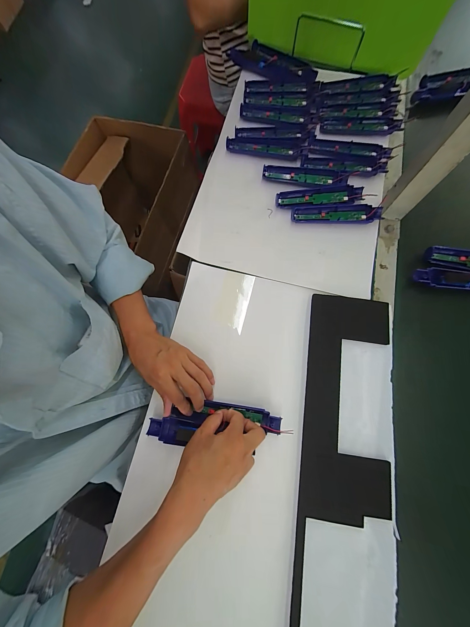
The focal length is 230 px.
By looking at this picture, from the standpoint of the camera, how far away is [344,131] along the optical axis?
20.33 inches

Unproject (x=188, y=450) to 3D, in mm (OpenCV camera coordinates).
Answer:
(-56, 168, 281)

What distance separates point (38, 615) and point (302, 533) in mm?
309

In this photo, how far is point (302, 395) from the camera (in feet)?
1.309

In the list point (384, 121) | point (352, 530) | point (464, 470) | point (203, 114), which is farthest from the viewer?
point (203, 114)

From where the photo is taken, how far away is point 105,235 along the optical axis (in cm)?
36.3

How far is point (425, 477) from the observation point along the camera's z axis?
1.324 feet

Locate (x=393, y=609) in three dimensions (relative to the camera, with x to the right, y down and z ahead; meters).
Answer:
(0.219, 0.409, 0.319)

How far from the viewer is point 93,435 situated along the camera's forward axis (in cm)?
30.1

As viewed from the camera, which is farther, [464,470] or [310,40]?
[310,40]

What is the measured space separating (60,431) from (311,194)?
21.85 inches

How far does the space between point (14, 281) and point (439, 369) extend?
2.174ft

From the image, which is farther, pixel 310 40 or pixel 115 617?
pixel 310 40

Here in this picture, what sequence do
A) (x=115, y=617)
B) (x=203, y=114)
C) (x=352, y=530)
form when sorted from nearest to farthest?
(x=115, y=617) → (x=352, y=530) → (x=203, y=114)

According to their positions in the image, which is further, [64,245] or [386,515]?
[386,515]

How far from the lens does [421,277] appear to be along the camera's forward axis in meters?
0.428

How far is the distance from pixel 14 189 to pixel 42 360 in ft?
0.538

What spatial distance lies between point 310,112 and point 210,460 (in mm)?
702

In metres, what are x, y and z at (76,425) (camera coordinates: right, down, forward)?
(-0.194, 0.137, 0.282)

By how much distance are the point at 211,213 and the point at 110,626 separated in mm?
565

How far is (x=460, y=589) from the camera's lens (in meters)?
0.358

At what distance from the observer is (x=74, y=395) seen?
27.4cm

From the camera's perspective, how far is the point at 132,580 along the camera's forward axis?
8.72 inches
